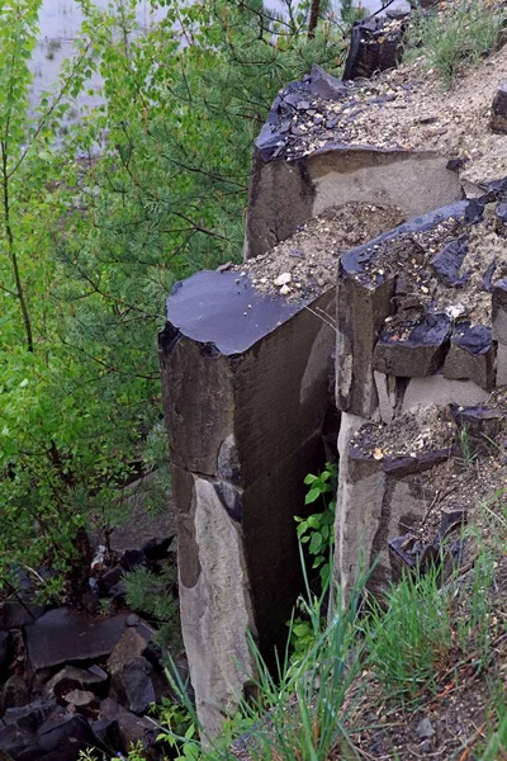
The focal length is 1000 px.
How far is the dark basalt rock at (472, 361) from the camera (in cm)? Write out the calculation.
Opposite edges: (482, 325), (482, 388)
Actual size ~ 22.0 cm
Size in the image = 388 - 325 = 63 px
Depth = focal length * actual size / size in the image = 1000 * 22.0 / 63 = 349.2 cm
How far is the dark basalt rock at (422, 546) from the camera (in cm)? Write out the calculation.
Opposite edges: (390, 562), (466, 521)
Actual size ~ 28.2 cm
Size in the image = sqrt((466 - 390)**2 + (562 - 521)**2) = 86 px
Depth = focal length * actual size / size in the image = 1000 * 28.2 / 86 = 327.9 cm
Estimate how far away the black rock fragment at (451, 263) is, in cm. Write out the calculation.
Opposite edges: (452, 240), (452, 287)
Actual size ~ 17.1 cm
Size in the image = 287 - 240 = 47 px
Depth = focal length * actual size / size in the image = 1000 * 17.1 / 47 = 363.8 cm
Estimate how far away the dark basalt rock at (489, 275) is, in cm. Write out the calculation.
Opposite edges: (494, 258), (487, 292)
Actual size ~ 12.1 cm
Size in the image = sqrt((494 - 487)**2 + (292 - 258)**2) = 35 px
Depth = focal length * actual size / size in the image = 1000 * 12.1 / 35 = 345.7 cm
